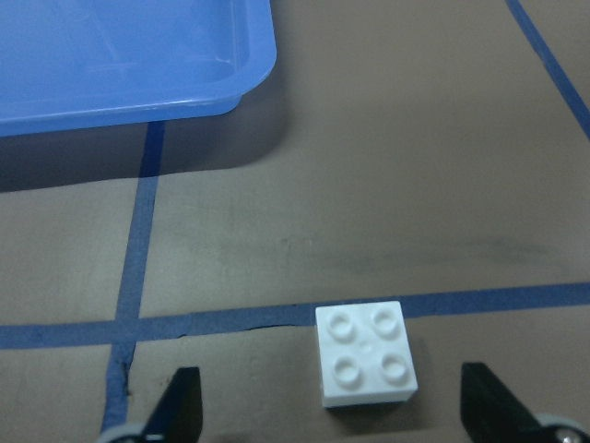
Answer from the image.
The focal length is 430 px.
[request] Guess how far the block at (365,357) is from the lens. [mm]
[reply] roughly 152 mm
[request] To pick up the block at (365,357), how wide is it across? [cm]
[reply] roughly 3.2 cm
